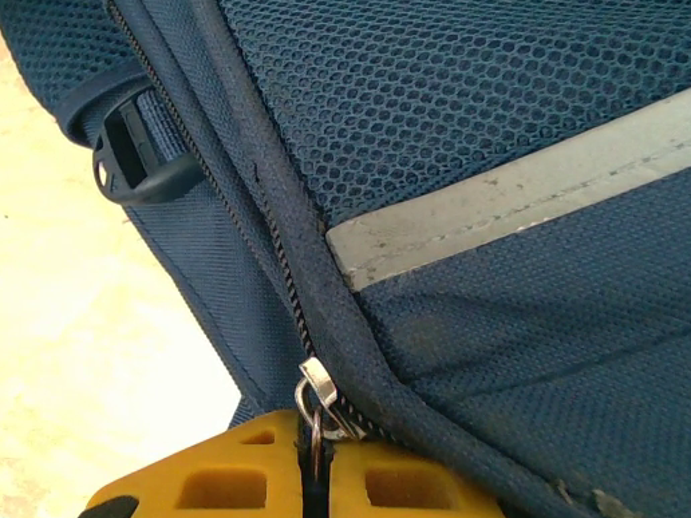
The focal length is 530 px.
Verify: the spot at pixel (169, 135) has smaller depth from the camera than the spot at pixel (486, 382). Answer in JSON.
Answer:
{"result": false}
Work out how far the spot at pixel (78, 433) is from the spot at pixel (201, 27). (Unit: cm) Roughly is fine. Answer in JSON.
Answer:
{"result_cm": 18}
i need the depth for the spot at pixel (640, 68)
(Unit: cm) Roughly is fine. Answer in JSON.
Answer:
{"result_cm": 7}
